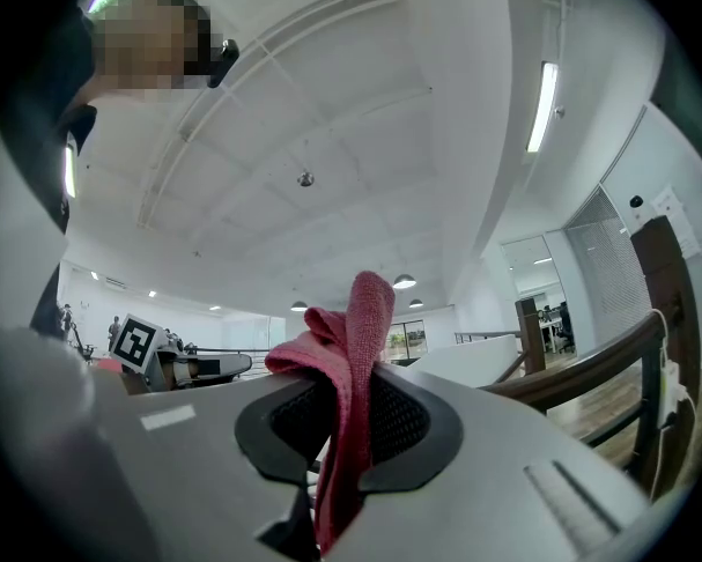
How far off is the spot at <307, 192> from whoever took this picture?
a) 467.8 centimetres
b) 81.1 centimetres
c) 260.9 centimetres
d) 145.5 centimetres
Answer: c) 260.9 centimetres
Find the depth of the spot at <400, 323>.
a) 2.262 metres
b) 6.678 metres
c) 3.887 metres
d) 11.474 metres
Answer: b) 6.678 metres
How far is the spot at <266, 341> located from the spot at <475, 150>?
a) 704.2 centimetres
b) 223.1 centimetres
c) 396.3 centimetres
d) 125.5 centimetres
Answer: a) 704.2 centimetres
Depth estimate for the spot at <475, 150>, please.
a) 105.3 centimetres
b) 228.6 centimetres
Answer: a) 105.3 centimetres
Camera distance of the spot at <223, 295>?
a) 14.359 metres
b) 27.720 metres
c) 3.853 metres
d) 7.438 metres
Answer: c) 3.853 metres
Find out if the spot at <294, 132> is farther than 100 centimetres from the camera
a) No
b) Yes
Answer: b) Yes
